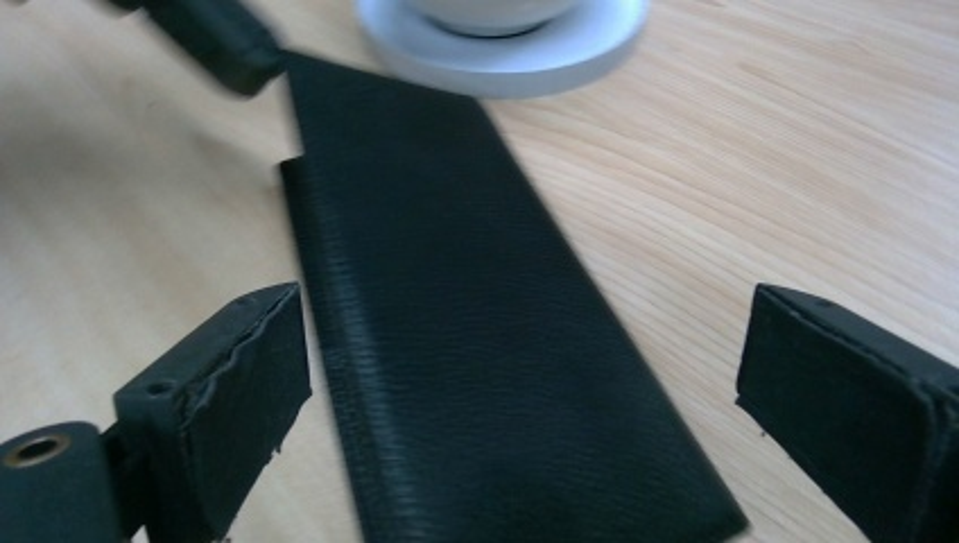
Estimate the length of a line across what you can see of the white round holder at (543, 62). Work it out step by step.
Physical size ≈ 13.6 cm
Opposite edges: (374, 48), (629, 48)
Size in pixels = 629 − 374 = 255 px
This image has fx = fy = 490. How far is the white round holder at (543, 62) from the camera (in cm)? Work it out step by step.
Depth = focal length × physical size ÷ size in pixels = 490 × 13.6 ÷ 255 = 26.1 cm
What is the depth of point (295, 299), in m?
0.084
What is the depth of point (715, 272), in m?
0.187
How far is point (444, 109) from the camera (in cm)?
21.8
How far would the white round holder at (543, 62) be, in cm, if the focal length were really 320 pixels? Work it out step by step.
Depth = focal length × physical size ÷ size in pixels = 320 × 13.6 ÷ 255 = 17.1 cm
